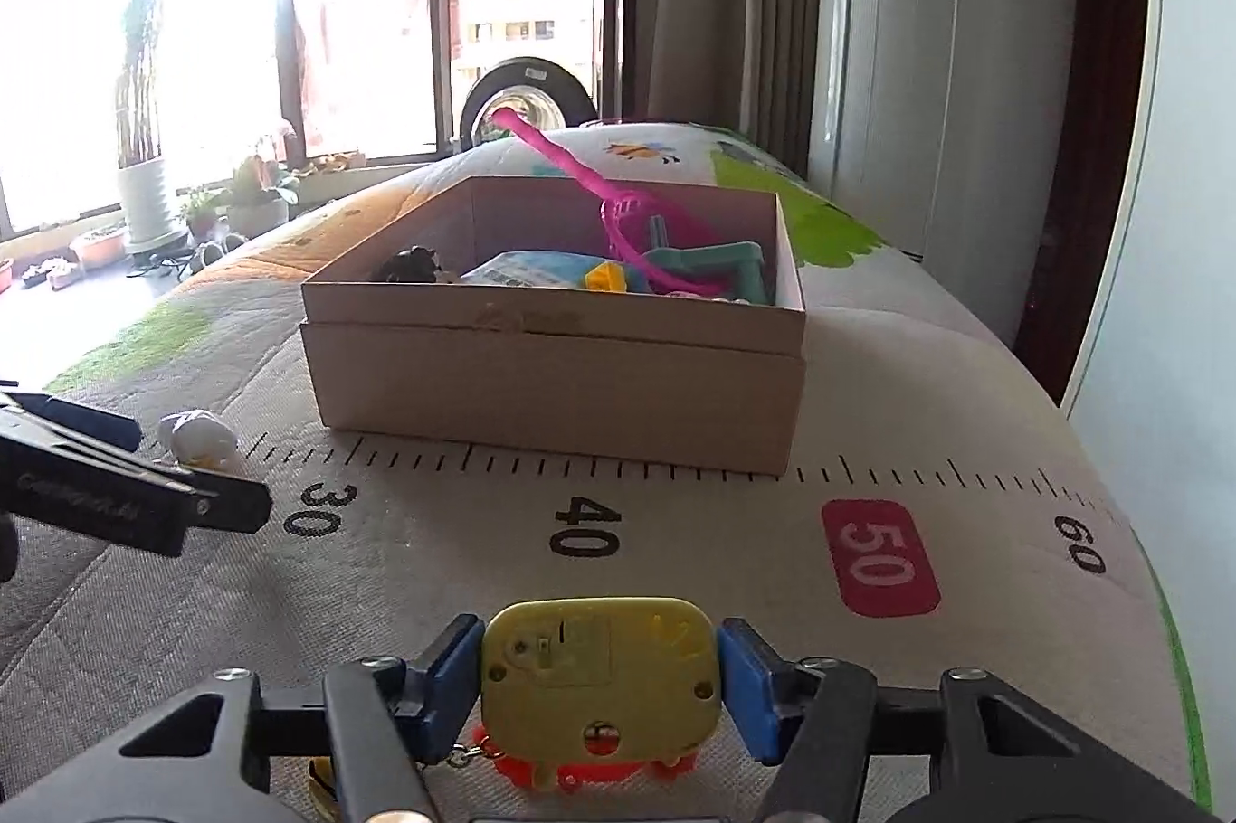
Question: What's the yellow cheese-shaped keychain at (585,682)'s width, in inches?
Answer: Just about 1.6 in.

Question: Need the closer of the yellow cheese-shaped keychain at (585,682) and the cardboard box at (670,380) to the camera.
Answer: The closer one is the yellow cheese-shaped keychain.

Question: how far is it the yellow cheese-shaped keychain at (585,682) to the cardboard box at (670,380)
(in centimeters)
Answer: 14.5 cm

